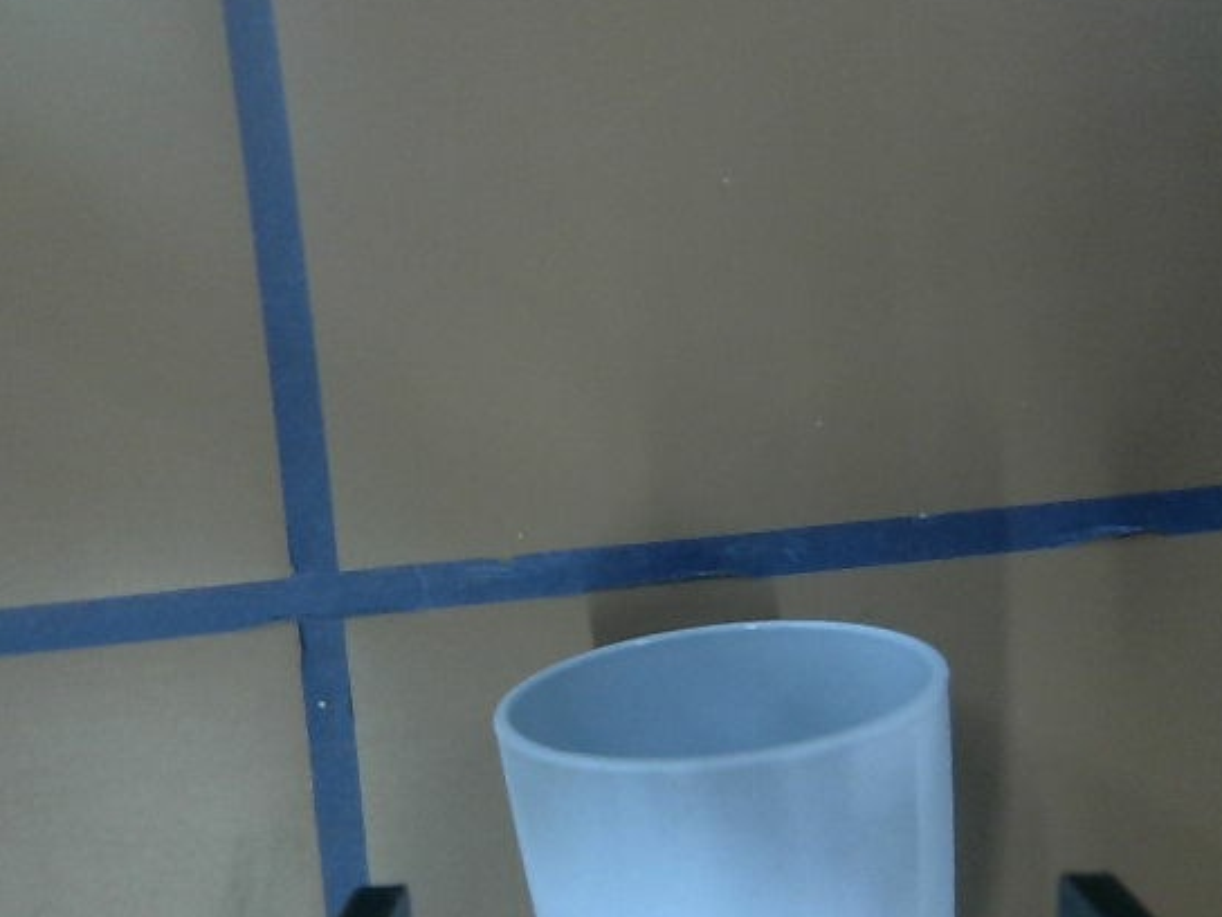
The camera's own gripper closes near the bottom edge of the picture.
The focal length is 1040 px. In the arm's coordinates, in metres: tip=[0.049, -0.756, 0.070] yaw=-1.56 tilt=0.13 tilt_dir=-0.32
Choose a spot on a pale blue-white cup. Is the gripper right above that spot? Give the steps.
Pale blue-white cup: pixel (731, 803)
Spot straight below the gripper: (727, 902)
Offset right in the image ≈ 0.000 m
Offset up in the image ≈ 0.019 m
Image right, in the arm's axes = (cos(yaw), sin(yaw)) = (cos(-1.56), sin(-1.56)) = (0.011, -1.000)
Image up, in the arm's axes = (-sin(yaw), cos(yaw)) = (1.000, 0.011)
Move = offset right × image right + offset up × image up = 0.000 × (0.011, -1.000) + 0.019 × (1.000, 0.011) = (0.019, 0.000) m
New position = tip + move = (0.049, -0.756) + (0.019, 0.000) = (0.068, -0.756) m
Length of the move = √(0.019² + 0.000²) = 0.019 m
Lined up (within 0.02 m)? 0.019 < 0.02, so yes
